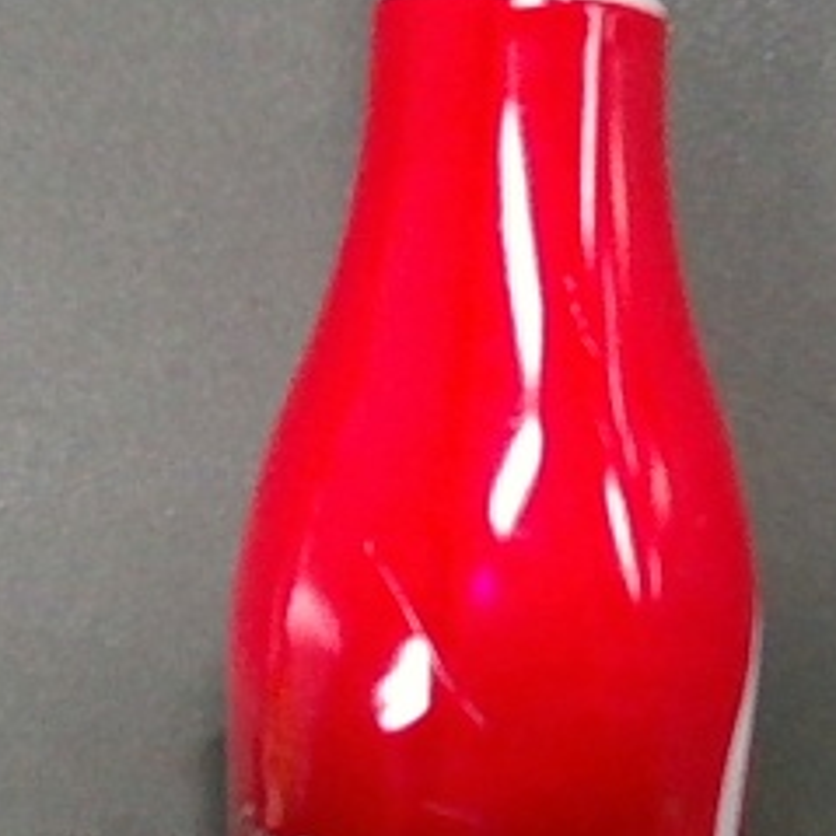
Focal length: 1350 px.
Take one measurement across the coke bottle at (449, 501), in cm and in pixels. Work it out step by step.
Real span ≈ 4.4 cm
Edge pixels: (257, 501), (739, 501)
Span in the image = 739 - 257 = 482 px
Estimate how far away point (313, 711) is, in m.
0.112
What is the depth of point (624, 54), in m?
0.116
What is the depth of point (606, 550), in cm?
11.2
